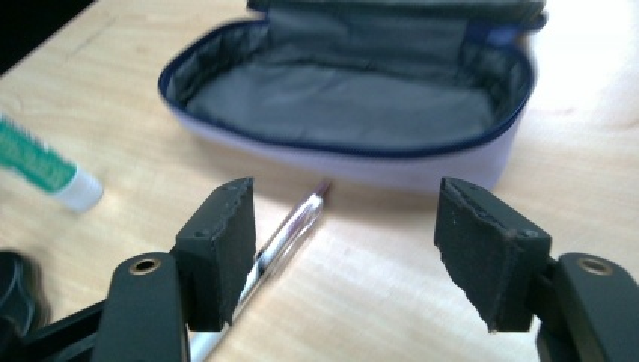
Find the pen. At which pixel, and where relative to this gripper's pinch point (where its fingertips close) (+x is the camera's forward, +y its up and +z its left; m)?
[291,227], offset (0.080, -0.021, 0.025)

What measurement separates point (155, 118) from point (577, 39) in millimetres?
324

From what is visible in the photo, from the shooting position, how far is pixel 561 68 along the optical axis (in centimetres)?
21.4

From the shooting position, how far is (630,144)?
17.6cm

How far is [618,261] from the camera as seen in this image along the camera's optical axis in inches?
5.81

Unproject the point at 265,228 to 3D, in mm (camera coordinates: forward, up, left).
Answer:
(196, -29, 31)

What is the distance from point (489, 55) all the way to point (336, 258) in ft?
0.490

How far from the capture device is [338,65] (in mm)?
246

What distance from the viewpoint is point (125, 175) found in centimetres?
24.6

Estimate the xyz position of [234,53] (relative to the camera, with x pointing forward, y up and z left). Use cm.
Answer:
(26.8, 10.4, 6.9)

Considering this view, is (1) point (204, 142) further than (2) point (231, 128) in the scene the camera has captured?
Yes

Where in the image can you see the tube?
[45, 171]

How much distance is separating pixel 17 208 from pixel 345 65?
27.6 cm

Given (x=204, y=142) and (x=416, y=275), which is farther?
(x=204, y=142)

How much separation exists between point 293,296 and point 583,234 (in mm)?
146

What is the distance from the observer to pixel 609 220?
158 millimetres

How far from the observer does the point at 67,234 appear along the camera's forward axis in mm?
227

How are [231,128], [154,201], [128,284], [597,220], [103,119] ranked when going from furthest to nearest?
[103,119], [154,201], [231,128], [597,220], [128,284]

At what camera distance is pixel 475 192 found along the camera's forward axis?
0.088 m
